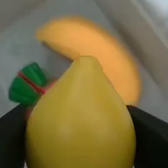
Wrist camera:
Is the spot at [105, 34] set back farther from the camera than the spot at [122, 164]? True or false?
true
What's the depth to the spot at [136, 94]?
16.7 cm
what depth is the spot at [155, 109] at
18.7 cm
At what distance from the camera does the spot at [47, 107] appear?
8.6 cm
Of the spot at [28, 140] and the spot at [29, 94], is the latter farther from the camera? True or false?
true
